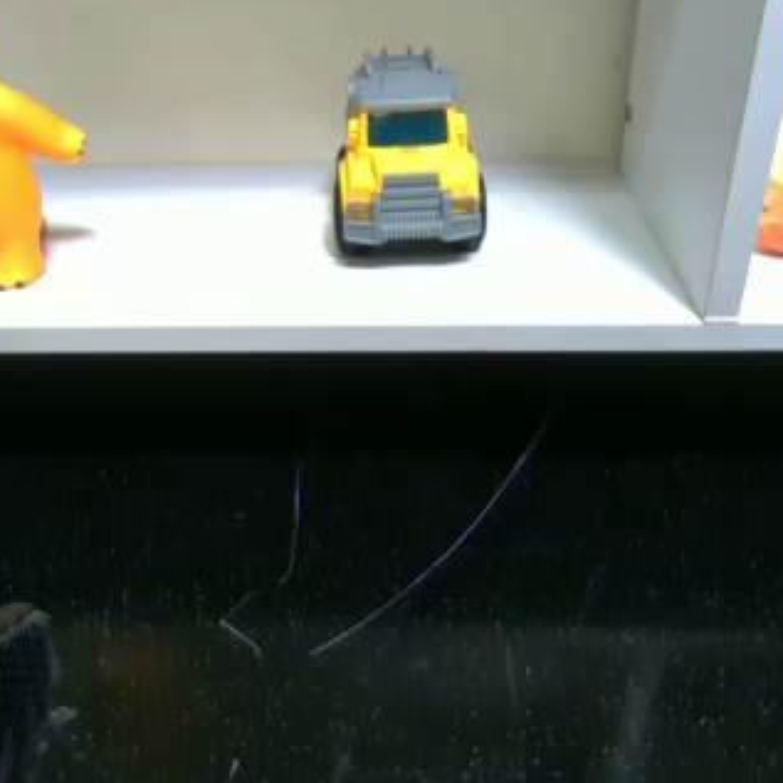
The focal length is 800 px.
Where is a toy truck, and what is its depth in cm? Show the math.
Position in the image: (411, 184)
Opposite edges: (338, 154), (469, 149)
Span in the image = sqrt((469 - 338)^2 + (154 - 149)^2) = 131 px
Physical span ≈ 5.3 cm
Depth = focal length * physical span / span in the image = 800 * 5.3 / 131 = 32.4 cm
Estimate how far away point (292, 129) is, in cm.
44.7
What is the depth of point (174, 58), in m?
0.427
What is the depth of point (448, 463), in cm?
38.8
